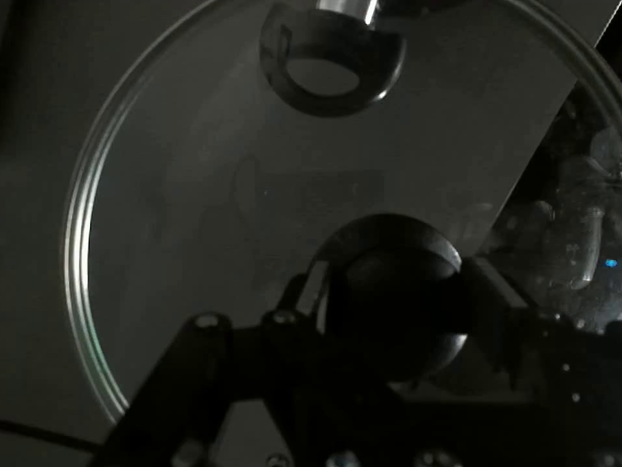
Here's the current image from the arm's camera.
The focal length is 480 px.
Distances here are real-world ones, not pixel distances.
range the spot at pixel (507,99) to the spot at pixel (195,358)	0.33 m
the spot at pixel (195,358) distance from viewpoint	0.11 m
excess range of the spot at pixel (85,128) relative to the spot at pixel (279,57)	0.14 m
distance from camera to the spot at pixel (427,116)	0.37 m
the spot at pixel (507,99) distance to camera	0.36 m
